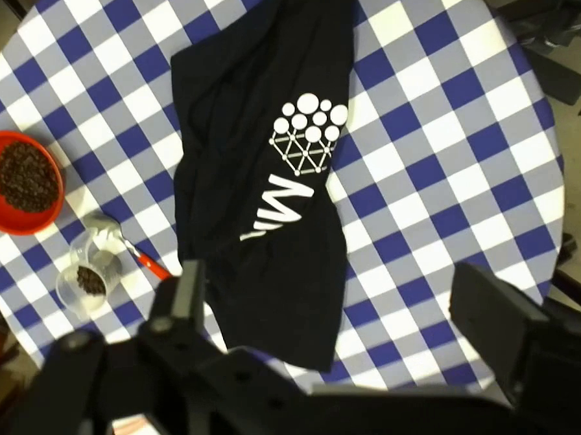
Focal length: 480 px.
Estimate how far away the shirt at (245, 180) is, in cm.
72.0
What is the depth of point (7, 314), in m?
0.869
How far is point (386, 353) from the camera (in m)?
0.767
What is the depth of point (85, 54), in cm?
71.3
